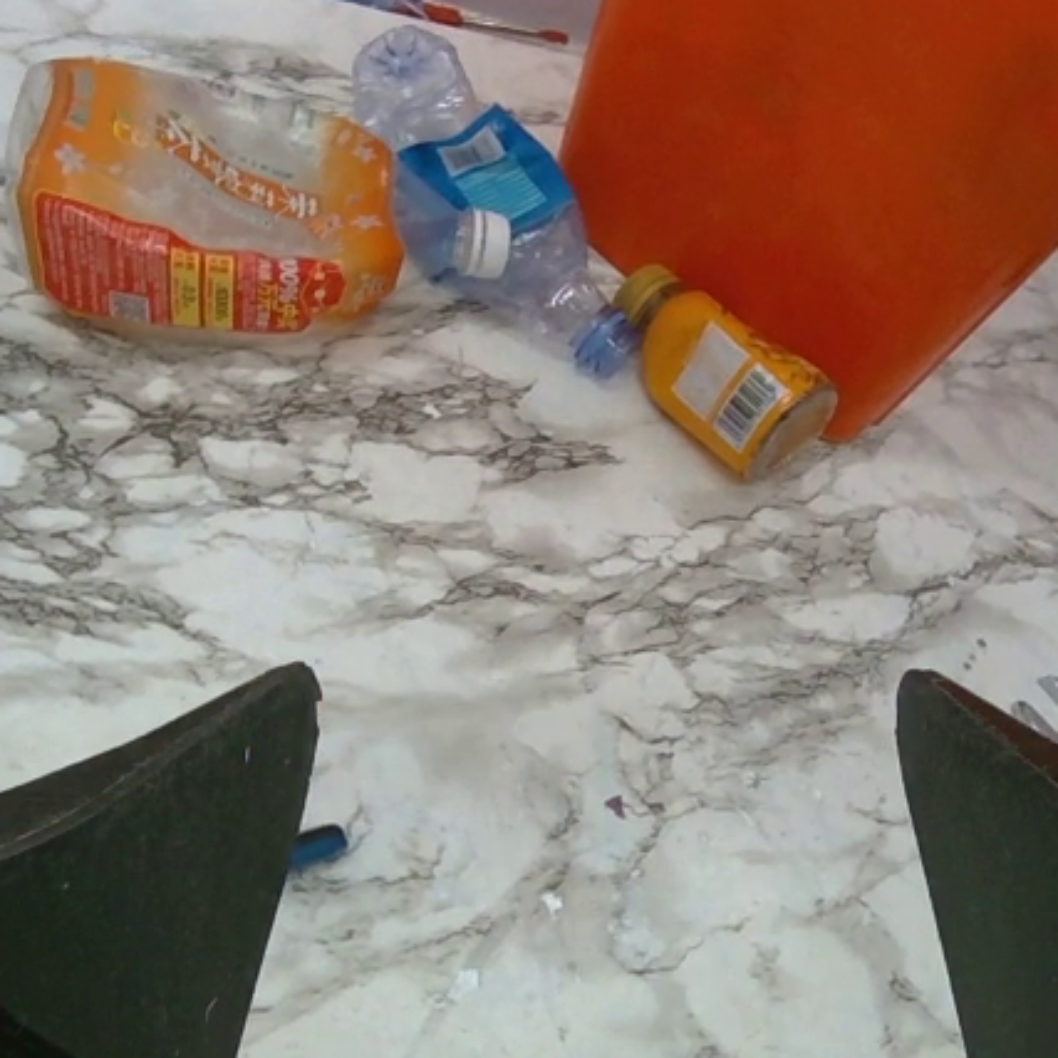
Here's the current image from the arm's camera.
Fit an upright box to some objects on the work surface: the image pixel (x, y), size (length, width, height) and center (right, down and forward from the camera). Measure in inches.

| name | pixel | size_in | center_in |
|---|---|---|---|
| orange bottle | [744, 397] | [4.8, 1.8, 2.6] | [3.3, -3.0, 18.5] |

